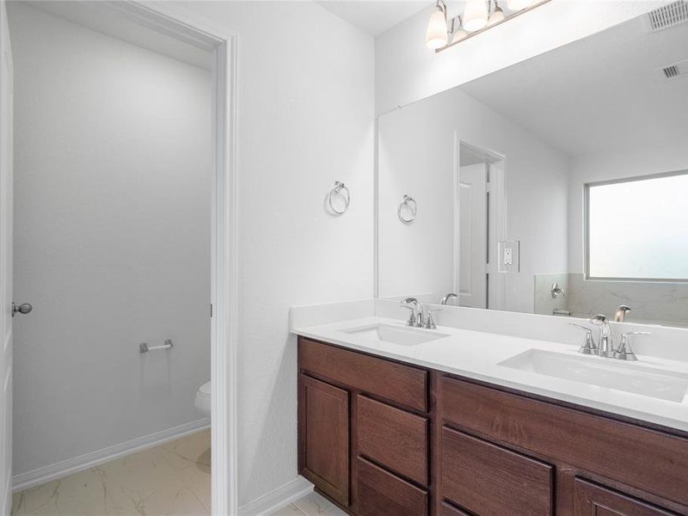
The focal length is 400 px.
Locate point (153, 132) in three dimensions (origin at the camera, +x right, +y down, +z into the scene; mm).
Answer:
(-1210, -801, 2550)

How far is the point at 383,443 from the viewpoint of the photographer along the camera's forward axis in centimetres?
152

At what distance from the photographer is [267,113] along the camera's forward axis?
1.85 m

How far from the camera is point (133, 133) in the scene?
247 cm

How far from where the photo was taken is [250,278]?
5.87ft

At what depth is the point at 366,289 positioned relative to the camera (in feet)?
7.48

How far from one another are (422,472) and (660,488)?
696 millimetres

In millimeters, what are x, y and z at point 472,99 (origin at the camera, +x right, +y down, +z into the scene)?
(610, -751, 1874)

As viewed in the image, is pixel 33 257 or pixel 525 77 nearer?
pixel 525 77

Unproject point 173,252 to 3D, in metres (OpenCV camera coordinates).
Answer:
(-1.13, -0.04, 2.65)

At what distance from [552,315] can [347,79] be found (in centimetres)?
157

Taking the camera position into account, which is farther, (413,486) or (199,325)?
(199,325)

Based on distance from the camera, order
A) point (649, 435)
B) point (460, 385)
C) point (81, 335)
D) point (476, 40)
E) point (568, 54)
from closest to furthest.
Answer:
point (649, 435)
point (460, 385)
point (568, 54)
point (476, 40)
point (81, 335)

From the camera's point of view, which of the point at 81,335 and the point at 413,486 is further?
the point at 81,335

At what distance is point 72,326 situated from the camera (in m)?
2.24

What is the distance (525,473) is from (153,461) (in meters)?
2.10

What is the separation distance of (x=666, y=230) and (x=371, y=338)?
45.6 inches

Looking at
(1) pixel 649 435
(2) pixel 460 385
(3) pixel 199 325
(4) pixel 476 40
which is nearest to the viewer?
(1) pixel 649 435

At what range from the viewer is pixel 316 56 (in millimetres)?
2040

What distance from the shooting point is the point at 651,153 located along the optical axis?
54.7 inches

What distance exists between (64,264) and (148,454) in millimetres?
1218

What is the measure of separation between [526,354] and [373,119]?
1.53 meters

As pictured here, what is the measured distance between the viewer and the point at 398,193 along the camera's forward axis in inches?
88.7
